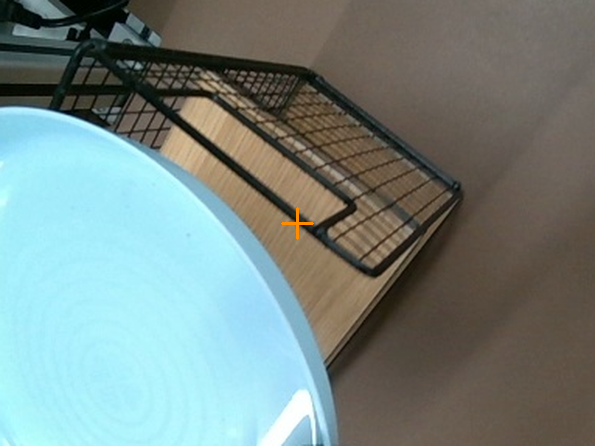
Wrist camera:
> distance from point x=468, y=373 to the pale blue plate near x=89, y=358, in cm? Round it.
~36 centimeters
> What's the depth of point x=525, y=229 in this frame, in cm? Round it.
~45 centimeters
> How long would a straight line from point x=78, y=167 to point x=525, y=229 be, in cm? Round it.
~35 centimeters
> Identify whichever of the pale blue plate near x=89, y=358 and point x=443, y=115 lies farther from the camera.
point x=443, y=115
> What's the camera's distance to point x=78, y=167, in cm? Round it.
~19 centimeters
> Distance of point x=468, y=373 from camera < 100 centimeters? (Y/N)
Y
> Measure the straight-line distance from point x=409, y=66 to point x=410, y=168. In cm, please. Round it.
~8 centimeters
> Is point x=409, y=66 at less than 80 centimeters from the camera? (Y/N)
Y
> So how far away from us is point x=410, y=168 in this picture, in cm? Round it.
~44 centimeters
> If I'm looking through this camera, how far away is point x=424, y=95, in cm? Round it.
~46 centimeters
